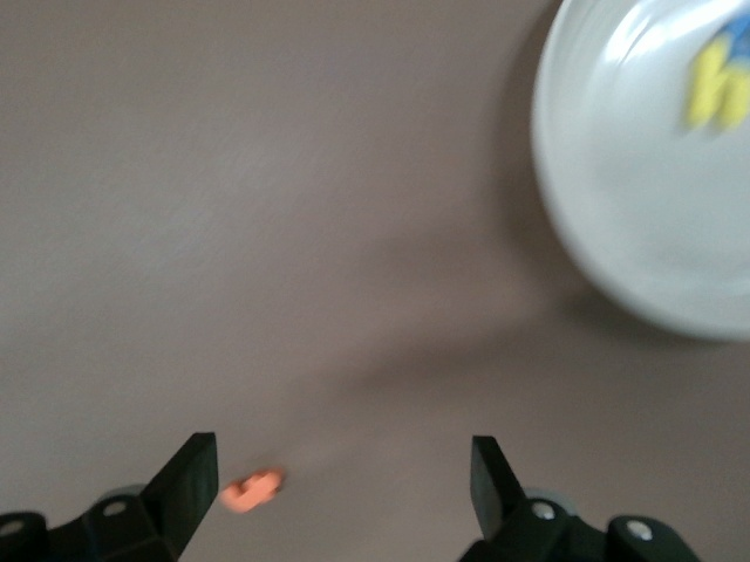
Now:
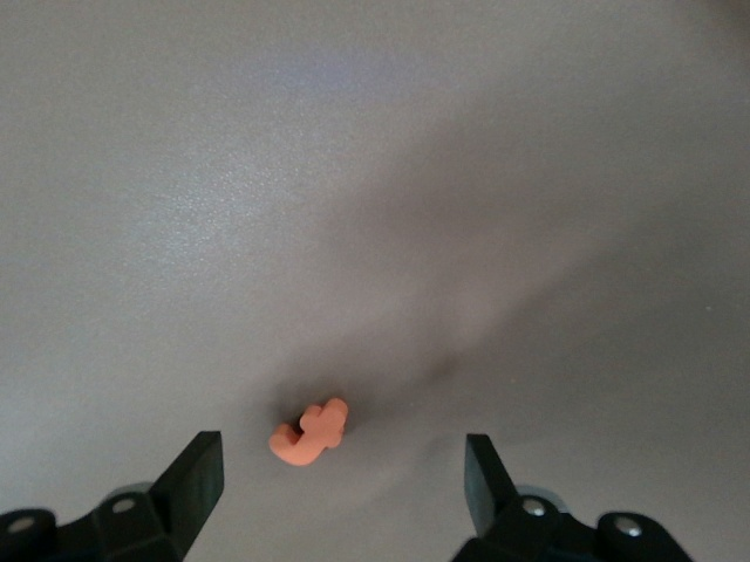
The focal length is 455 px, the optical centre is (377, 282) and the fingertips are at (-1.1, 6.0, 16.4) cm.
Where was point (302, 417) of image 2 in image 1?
[246, 481]
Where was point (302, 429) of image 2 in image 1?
[245, 488]
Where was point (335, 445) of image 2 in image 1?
[268, 500]
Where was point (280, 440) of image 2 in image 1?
[228, 494]
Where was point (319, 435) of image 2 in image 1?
[257, 493]
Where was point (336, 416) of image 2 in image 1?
[270, 482]
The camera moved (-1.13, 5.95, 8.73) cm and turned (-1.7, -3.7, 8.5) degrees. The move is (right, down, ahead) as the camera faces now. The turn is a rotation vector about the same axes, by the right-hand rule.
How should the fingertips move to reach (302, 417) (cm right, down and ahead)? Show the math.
Match in image 1: (246, 481)
Lens distortion: small
With the camera's turn undone = (246, 481) rotated by (1.7, 3.7, -8.5) degrees = (307, 477)
Disparity in y = 477 - 417 = 60 px
Pixels from centre = 477 - 282 = 195 px
Depth = (focal length × move down - pixels from centre × move ahead) / disparity = (455 × 5.95 - 195 × 8.73) / 60 = (2707.25 - 1702.35) / 60 = 1004.9 / 60 = 16.7 cm
Right of the camera = (x - centre x) × depth / focal length = (302 - 377) × 16.7 / 455 = -2.8 cm
Down from the camera = (y - centre y) × depth / focal length = (417 - 282) × 16.7 / 455 = 5.0 cm
Offset = (right, down, depth) - fingertips = (-2.8, 5.0, 16.7) - (-1.1, 6.0, 16.4) = (-1.7, -1.0, 0.3) cm
If I closed now, would that point be between the fingertips? maybe
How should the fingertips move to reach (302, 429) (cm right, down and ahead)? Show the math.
Match in image 1: (245, 488)
Lens distortion: small
With the camera's turn undone = (245, 488) rotated by (1.7, 3.7, -8.5) degrees = (308, 484)
Disparity in y = 484 - 429 = 55 px
Pixels from centre = 484 - 282 = 202 px
Depth = (focal length × move down - pixels from centre × move ahead) / disparity = (455 × 5.95 - 202 × 8.73) / 55 = (2707.25 - 1763.46) / 55 = 943.79 / 55 = 17.2 cm
Right of the camera = (x - centre x) × depth / focal length = (302 - 377) × 17.2 / 455 = -2.8 cm
Down from the camera = (y - centre y) × depth / focal length = (429 - 282) × 17.2 / 455 = 5.6 cm
Offset = (right, down, depth) - fingertips = (-2.8, 5.6, 17.2) - (-1.1, 6.0, 16.4) = (-1.7, -0.4, 0.8) cm
If I closed now, would that point be between the fingertips? maybe
